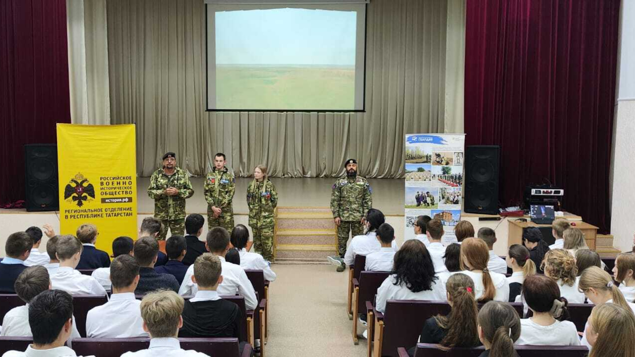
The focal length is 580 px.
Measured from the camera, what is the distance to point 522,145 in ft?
27.9

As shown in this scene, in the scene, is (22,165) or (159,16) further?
(159,16)

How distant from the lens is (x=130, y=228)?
7.23m

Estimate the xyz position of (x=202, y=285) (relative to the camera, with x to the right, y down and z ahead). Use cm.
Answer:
(-64, 60, 321)

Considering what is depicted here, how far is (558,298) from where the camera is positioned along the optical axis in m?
2.80

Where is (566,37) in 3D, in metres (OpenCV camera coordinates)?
(3.58, -2.02, 8.29)

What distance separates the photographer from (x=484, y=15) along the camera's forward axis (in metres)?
8.44

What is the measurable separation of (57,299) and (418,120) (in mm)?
10742

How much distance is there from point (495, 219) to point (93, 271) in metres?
5.66

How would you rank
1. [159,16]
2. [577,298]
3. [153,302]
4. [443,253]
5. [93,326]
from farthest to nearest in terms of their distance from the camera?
1. [159,16]
2. [443,253]
3. [577,298]
4. [93,326]
5. [153,302]

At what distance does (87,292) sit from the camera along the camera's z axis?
378 cm

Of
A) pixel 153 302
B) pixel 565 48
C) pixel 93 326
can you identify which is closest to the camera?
pixel 153 302

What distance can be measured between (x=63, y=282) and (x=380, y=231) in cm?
238

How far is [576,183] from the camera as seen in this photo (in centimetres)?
848

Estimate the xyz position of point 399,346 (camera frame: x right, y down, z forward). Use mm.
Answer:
(536, 1102, 3787)

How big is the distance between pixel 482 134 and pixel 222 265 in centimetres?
583

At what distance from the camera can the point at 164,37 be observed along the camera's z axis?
1229 centimetres

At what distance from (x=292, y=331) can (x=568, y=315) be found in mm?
2774

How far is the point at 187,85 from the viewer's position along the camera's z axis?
40.9 feet

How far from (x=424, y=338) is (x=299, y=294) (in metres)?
3.48

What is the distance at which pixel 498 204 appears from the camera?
8219mm

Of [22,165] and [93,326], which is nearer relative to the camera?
[93,326]

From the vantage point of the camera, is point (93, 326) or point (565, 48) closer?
point (93, 326)
